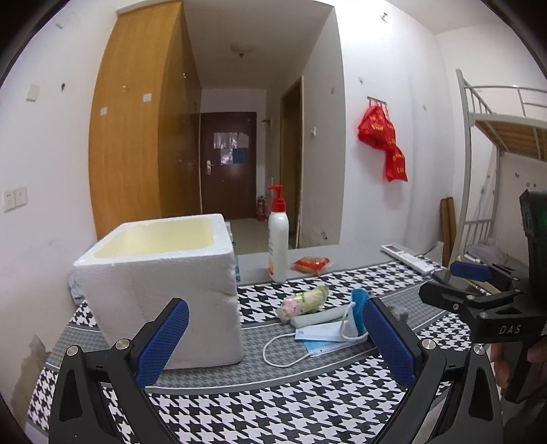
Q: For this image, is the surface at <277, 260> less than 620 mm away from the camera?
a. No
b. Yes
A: b
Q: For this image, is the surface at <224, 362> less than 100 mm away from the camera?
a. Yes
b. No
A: b
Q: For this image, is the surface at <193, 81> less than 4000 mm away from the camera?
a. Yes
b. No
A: a
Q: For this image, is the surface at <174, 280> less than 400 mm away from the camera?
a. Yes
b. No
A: a
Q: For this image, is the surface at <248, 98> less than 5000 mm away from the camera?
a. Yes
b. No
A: a
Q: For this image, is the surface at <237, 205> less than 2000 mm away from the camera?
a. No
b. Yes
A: a
